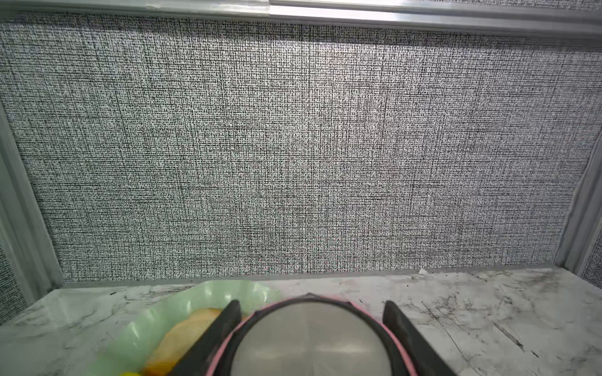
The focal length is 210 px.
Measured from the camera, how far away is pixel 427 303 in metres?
0.390

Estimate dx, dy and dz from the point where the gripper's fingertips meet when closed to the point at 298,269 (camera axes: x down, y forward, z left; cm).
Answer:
(12.0, 39.4, 2.0)

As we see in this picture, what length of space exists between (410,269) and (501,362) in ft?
0.701

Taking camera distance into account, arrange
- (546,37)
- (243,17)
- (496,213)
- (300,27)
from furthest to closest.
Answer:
(496,213) → (546,37) → (300,27) → (243,17)

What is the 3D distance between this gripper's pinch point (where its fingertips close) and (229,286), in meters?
0.285

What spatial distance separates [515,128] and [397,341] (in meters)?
0.564

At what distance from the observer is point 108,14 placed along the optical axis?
13.20 inches

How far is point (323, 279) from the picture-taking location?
45.4 cm

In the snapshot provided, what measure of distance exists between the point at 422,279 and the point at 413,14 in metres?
0.472

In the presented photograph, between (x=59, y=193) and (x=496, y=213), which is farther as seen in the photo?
(x=496, y=213)

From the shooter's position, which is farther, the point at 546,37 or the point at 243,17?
the point at 546,37

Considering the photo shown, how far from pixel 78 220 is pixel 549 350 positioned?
850 millimetres

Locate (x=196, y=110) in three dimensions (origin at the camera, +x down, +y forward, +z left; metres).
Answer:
(-0.141, 0.388, 0.206)

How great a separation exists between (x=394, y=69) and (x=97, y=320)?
660 millimetres

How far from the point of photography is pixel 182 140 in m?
0.401

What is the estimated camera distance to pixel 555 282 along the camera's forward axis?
45.4 cm

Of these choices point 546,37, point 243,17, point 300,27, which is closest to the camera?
point 243,17

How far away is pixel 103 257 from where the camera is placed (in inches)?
17.73

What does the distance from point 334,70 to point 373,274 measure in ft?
1.353

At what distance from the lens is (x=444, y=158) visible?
0.446 meters

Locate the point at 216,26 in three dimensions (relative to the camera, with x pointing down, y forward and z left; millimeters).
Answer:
(-261, 353, 154)

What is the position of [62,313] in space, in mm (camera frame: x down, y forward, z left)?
(195, 358, 420)

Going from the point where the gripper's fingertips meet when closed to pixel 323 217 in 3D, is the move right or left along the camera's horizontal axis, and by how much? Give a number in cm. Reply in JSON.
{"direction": "right", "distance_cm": 3.5}

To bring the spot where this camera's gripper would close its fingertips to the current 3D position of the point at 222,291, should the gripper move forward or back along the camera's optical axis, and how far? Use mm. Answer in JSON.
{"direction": "forward", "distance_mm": 237}

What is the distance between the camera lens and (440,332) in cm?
33.1

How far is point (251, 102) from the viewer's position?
0.392 metres
